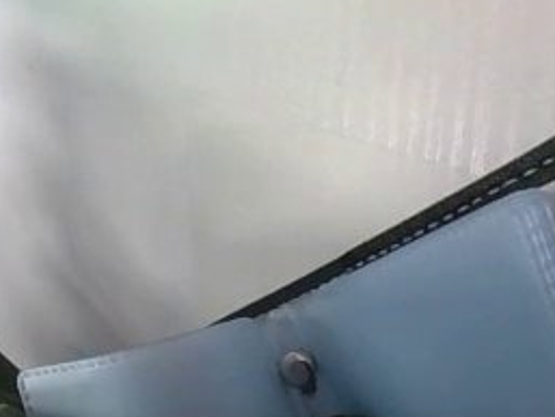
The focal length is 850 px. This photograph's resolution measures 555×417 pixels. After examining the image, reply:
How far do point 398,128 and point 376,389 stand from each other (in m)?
0.039

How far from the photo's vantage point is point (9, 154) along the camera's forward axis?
24.7cm

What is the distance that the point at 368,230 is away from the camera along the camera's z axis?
0.137 meters

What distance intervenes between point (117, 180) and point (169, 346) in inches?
3.01

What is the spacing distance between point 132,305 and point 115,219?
21 mm

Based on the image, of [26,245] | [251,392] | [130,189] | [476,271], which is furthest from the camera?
[26,245]

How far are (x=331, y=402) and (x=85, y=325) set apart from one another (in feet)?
0.363

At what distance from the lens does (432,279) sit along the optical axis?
0.385 feet

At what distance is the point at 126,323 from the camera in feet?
0.683

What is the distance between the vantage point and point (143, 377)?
12.9 cm

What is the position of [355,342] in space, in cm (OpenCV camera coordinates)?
(1.2, 2.1, 13.1)

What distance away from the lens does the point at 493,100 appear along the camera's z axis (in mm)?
116

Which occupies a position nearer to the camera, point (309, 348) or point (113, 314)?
point (309, 348)

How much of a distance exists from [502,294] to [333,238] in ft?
0.131

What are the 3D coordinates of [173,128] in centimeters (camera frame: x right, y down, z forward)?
(-2.1, -1.6, 17.5)

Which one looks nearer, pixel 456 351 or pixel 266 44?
pixel 456 351

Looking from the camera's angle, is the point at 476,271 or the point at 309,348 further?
the point at 309,348

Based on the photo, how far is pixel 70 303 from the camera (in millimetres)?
234

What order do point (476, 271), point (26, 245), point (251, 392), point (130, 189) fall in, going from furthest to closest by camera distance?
point (26, 245) > point (130, 189) > point (251, 392) > point (476, 271)

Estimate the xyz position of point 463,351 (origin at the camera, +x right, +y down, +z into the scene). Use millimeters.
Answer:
(25, 19, 114)

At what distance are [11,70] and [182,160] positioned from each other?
0.085 metres

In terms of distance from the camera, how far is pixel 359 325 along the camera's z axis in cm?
13.0

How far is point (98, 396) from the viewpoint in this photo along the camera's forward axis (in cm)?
13.0
